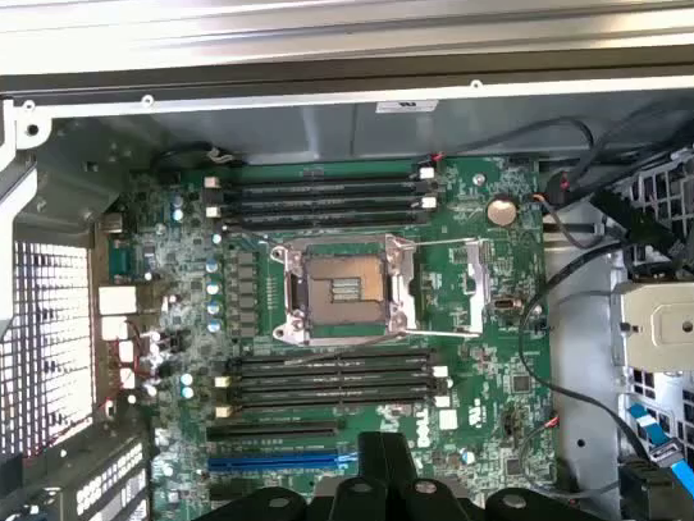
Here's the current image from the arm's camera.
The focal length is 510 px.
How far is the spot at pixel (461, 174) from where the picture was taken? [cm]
36.2 cm
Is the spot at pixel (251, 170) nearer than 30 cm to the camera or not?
no
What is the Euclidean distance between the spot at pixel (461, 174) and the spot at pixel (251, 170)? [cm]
15.0 cm
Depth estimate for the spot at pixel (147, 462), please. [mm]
352 mm
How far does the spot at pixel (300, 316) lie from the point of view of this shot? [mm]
355 mm
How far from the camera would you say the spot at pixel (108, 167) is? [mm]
294 mm
